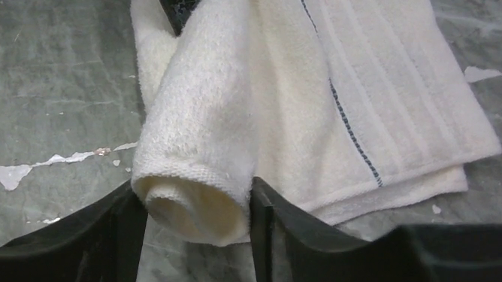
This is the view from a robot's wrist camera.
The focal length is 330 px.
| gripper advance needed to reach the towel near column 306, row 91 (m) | 0.056 |
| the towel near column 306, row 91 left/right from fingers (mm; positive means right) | 59 |
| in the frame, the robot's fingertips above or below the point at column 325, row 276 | above |
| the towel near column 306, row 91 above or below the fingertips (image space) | above |
